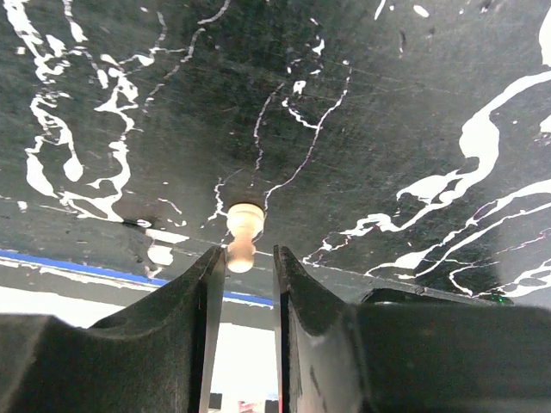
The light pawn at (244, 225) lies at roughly 159 millimetres from the camera.
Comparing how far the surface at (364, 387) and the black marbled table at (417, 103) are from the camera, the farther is the black marbled table at (417, 103).
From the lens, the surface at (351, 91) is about 111 millimetres away.
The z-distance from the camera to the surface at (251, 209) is 161 millimetres.
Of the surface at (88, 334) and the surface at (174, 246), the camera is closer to the surface at (88, 334).
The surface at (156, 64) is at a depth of 106 millimetres.
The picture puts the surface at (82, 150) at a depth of 137 millimetres.
